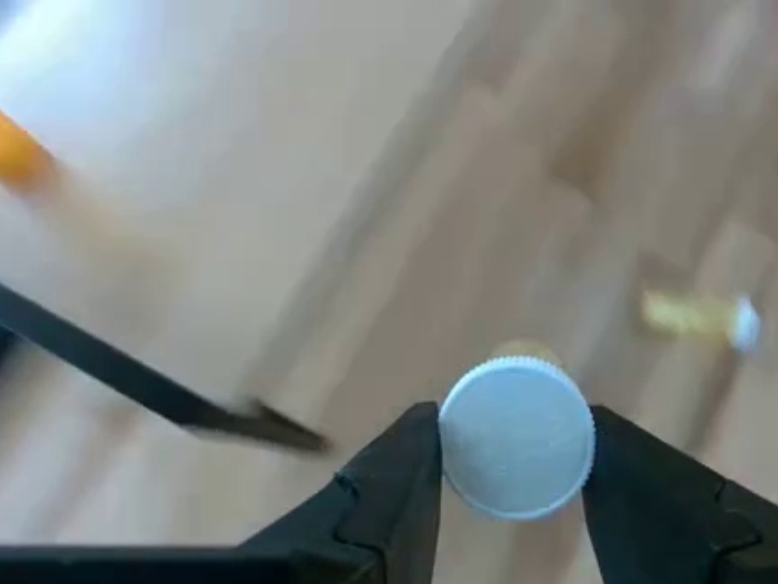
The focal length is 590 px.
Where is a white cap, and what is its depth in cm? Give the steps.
Position in the image: (515, 438)
Endpoints: (466, 372), (565, 504)
Size in the image = √((565 - 466)² + (504 - 372)²) = 165 px
True size ≈ 2.7 cm
Distance = focal length × true size / size in the image = 590 × 2.7 / 165 = 9.7 cm
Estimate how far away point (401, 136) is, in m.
0.412
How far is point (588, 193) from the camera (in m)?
0.399
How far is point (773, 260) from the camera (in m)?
0.385
